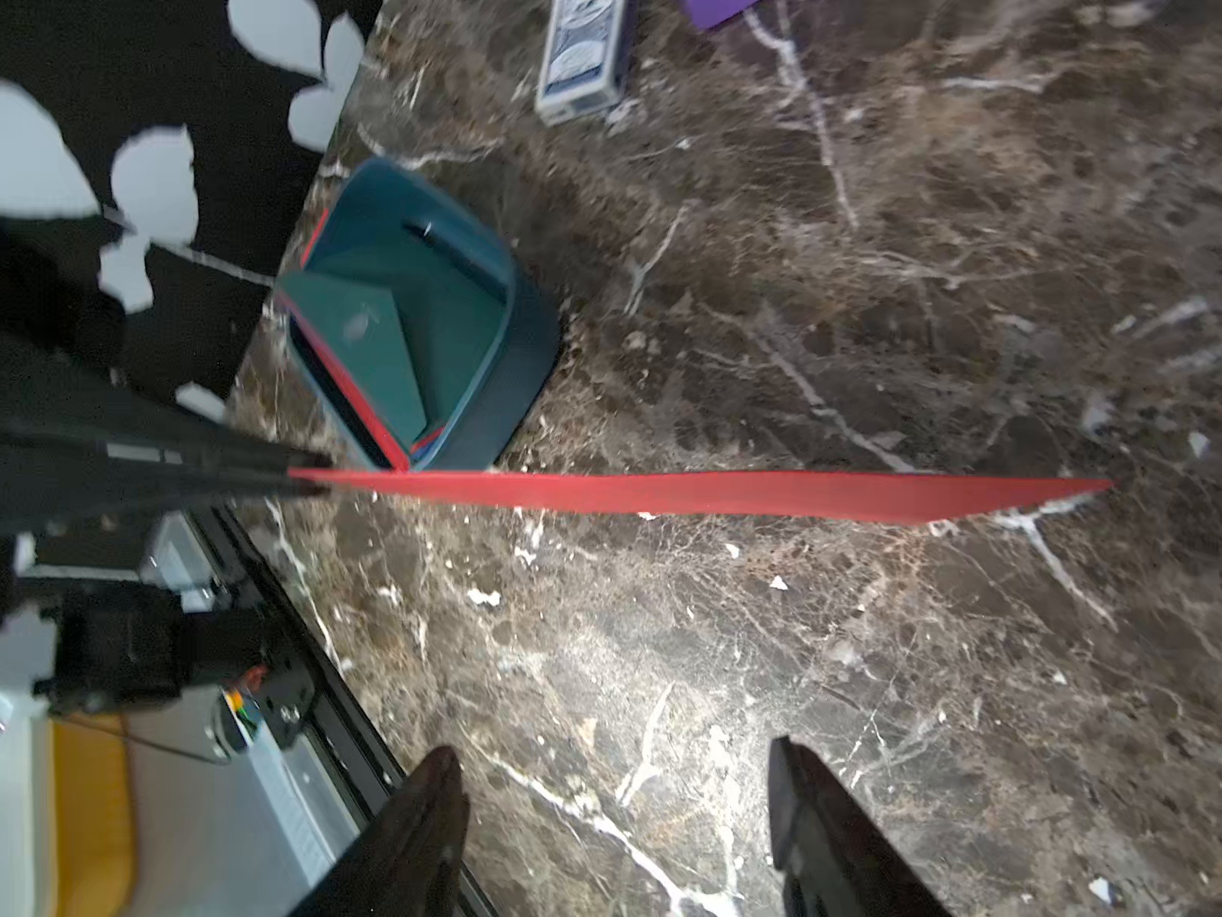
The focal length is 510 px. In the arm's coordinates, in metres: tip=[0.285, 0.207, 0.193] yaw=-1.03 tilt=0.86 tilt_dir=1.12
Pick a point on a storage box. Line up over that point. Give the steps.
Storage box: pixel (521, 348)
Going straight down, the gripper lands at: (821, 663)
Error right in the image ≈ -0.151 m
Error up in the image ≈ 0.165 m
Image right, in the arm's axes = (cos(yaw), sin(yaw)) = (cos(-1.03), sin(-1.03)) = (0.515, -0.857)
Image up, in the arm's axes = (-sin(yaw), cos(yaw)) = (0.857, 0.515)
Move = error right × image right + error up × image up = -0.151 × (0.515, -0.857) + 0.165 × (0.857, 0.515) = (0.064, 0.214) m
Goal = tip + move = (0.285, 0.207) + (0.064, 0.214) = (0.349, 0.421) m
Distance to move = √(0.064² + 0.214²) = 0.223 m
Lined up before moving (within 0.02 m)? 0.223 ≥ 0.02, so no
